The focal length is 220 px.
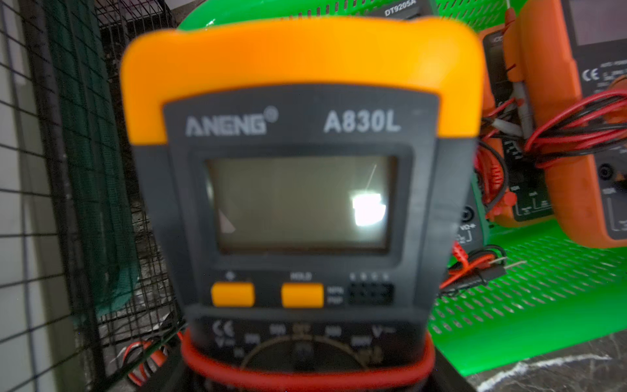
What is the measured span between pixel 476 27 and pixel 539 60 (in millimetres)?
71

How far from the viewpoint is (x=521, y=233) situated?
0.713 ft

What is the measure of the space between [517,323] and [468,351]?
0.122 feet

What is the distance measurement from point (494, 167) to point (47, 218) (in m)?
0.261

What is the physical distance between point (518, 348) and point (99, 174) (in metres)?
0.277

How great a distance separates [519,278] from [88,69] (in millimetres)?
344

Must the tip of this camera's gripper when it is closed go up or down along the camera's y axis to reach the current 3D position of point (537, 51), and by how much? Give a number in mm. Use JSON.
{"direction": "up", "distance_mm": 144}

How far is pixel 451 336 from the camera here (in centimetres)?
14.1

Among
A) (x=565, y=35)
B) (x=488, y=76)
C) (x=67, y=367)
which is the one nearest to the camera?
(x=67, y=367)

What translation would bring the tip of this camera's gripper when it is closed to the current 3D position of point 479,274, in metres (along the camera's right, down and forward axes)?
(0.122, 0.001, 0.058)

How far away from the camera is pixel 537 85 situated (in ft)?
0.511

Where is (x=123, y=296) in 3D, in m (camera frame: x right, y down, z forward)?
(-0.114, 0.059, 0.137)

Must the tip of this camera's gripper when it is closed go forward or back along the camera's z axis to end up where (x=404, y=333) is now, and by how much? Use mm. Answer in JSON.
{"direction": "back", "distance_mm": 38}

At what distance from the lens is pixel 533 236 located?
21.5 centimetres

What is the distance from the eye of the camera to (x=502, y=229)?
0.716ft

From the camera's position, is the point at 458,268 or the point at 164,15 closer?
the point at 458,268

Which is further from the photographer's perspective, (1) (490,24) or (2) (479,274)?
(1) (490,24)

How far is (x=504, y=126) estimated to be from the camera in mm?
183

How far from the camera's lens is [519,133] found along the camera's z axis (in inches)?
7.09

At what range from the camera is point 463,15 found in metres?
0.186

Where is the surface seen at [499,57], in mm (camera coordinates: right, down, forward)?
(167, -112, 190)

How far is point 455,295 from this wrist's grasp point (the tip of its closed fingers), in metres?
0.127

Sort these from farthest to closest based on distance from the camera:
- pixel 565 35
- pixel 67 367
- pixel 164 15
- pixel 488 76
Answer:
pixel 164 15 → pixel 488 76 → pixel 565 35 → pixel 67 367

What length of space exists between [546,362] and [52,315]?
38.7 cm

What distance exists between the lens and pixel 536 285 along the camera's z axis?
0.523 feet

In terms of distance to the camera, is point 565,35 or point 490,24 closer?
point 565,35

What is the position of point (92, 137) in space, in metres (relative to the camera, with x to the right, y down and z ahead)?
(-0.136, -0.035, 0.139)
